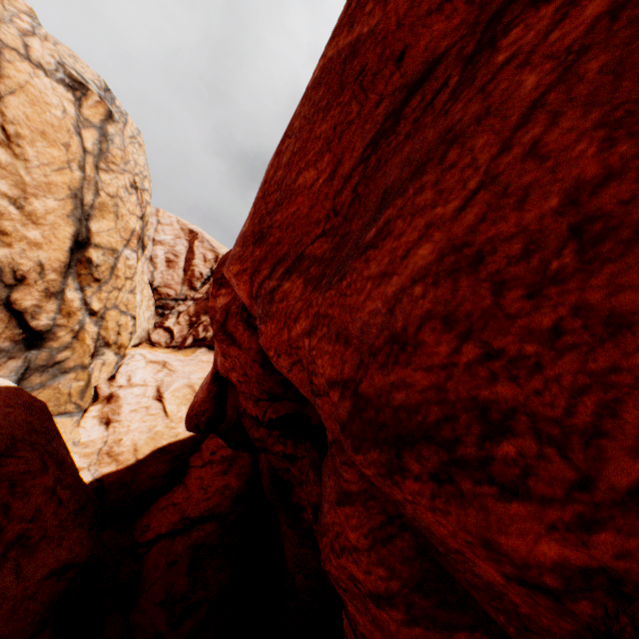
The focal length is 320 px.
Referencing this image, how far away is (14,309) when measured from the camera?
14336 mm

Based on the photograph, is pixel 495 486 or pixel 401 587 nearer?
pixel 495 486

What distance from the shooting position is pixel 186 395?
66.3ft

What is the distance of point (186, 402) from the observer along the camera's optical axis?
20.0 m

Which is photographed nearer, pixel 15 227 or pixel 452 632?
pixel 452 632

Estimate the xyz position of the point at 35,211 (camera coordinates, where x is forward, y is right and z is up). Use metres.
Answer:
(14.37, -12.77, 4.87)

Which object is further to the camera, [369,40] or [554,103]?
[369,40]

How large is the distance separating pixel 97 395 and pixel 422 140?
21.9 metres

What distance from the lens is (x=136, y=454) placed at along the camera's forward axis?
17.1 meters

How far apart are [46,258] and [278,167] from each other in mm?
16840

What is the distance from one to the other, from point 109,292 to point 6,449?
17813 mm

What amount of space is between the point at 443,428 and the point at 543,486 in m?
0.42

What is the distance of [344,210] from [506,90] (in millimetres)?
1405

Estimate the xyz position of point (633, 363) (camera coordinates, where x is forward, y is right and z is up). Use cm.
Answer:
(115, 113, -16)

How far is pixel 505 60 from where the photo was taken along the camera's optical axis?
74.5 inches

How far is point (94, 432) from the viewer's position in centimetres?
1703

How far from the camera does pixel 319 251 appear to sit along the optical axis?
311cm

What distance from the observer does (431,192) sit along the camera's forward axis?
1904 mm

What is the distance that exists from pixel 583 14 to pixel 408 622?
3814 mm

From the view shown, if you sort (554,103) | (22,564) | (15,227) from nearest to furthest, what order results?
(554,103), (22,564), (15,227)

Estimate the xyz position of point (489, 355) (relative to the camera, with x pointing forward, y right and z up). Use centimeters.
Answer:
(142, 76, -16)

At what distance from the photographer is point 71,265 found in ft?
53.8

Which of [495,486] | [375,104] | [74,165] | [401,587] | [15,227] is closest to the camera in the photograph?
[495,486]
